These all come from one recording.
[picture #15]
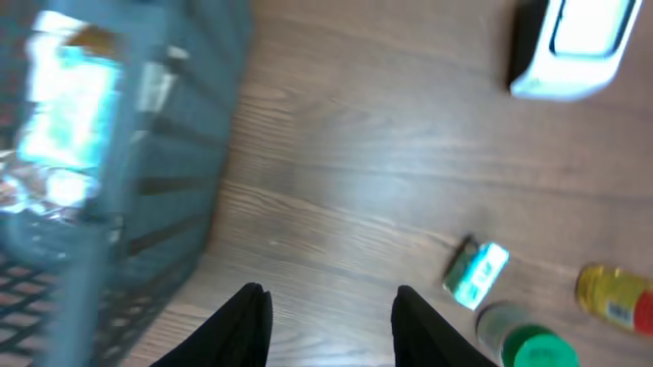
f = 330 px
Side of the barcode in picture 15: right.
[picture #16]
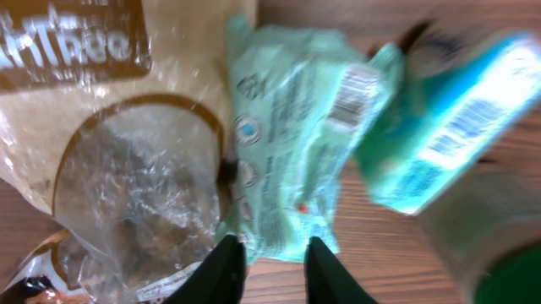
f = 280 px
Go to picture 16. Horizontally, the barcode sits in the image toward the right.
